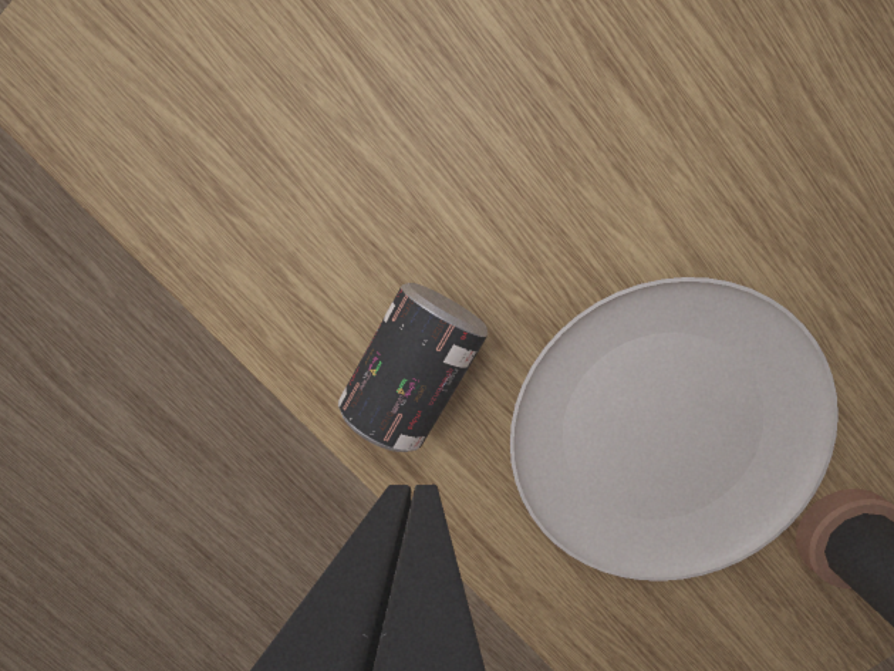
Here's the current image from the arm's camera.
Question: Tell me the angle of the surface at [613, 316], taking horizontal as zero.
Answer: 20°

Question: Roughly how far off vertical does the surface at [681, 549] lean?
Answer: 70°

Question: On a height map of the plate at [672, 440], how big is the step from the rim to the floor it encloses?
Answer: 0.8 inches

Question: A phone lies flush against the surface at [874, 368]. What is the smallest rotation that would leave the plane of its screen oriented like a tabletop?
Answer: 0°

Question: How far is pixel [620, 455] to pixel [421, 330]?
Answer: 8.8 inches

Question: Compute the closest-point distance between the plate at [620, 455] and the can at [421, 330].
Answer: 1.9 inches

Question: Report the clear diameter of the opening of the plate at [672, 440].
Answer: 10.3 inches

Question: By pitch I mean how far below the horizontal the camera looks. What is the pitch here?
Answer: 77°

